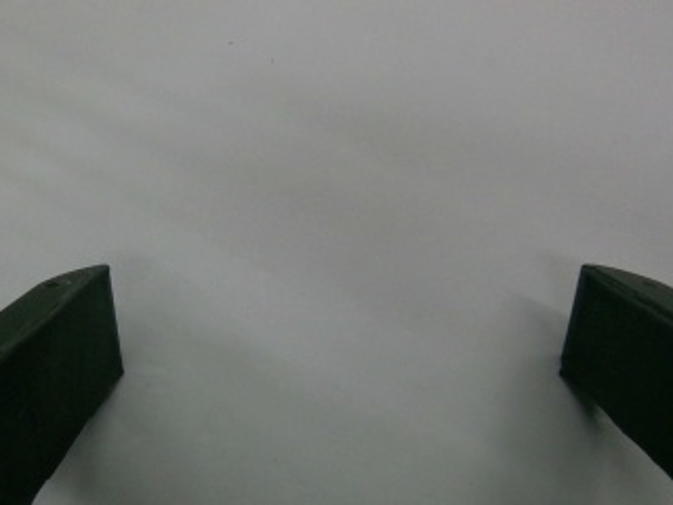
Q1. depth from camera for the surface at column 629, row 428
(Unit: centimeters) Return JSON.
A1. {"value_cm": 7.5}

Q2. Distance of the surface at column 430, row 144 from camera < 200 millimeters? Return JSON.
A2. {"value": true}

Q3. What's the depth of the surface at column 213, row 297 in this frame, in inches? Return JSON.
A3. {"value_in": 4.0}

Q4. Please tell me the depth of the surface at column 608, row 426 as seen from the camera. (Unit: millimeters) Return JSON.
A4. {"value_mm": 96}

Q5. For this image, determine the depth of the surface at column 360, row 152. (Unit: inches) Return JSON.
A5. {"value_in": 4.8}

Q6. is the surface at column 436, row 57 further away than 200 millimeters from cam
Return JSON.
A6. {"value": false}

